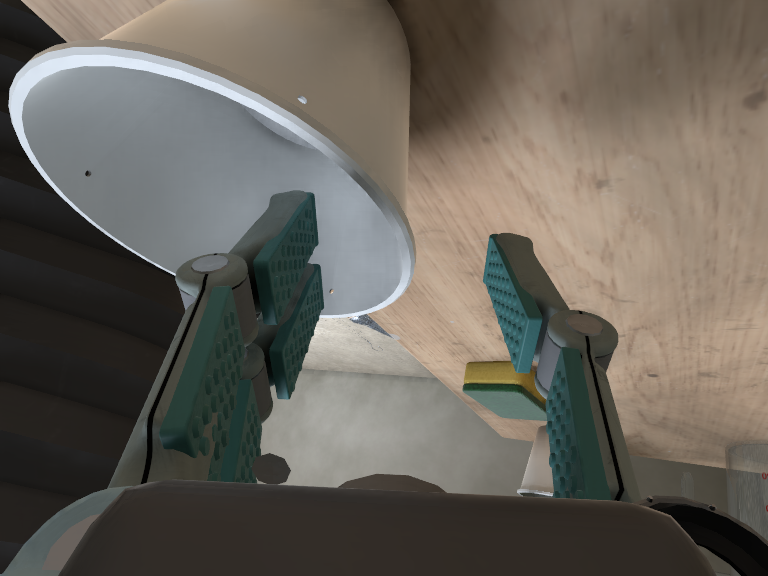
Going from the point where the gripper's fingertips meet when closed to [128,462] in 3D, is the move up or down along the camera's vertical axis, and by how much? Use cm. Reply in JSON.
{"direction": "down", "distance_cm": 2.5}

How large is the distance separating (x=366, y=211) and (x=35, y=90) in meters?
0.113

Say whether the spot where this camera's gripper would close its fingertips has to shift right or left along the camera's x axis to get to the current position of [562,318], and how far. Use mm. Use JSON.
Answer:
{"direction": "right", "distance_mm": 36}

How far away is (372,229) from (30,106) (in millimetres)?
111

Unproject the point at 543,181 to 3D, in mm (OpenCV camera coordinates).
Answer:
(78, -52, 208)

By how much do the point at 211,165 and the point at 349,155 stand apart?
117 mm

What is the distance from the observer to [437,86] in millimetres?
177

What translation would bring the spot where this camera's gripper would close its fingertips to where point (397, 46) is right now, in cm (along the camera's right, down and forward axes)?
(-0.1, -8.1, 1.4)

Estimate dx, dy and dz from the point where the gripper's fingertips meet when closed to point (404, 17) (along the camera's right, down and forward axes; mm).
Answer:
(2, -96, 23)

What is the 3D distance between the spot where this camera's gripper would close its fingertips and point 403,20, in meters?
0.099

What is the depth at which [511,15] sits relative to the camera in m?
0.147

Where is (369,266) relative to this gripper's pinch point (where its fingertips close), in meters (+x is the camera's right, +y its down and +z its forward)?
(-0.011, -0.006, 0.038)

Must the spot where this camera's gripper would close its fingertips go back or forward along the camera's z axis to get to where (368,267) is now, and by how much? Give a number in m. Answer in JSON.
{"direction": "forward", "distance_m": 0.038}

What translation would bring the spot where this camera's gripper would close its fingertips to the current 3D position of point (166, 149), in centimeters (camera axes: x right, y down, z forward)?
(-9.2, -5.3, 3.8)

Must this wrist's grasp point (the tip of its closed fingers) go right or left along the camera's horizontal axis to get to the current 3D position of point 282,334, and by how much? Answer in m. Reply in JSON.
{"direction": "left", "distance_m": 0.033}

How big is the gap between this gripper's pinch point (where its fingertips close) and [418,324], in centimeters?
26.7

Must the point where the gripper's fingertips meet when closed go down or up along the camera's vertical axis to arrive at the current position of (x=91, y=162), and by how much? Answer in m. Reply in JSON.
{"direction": "up", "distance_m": 0.040}

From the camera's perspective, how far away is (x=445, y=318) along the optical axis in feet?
1.217

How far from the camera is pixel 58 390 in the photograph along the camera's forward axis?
274 millimetres

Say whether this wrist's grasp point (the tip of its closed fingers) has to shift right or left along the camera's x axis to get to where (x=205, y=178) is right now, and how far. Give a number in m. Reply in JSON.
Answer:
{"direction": "left", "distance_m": 0.083}
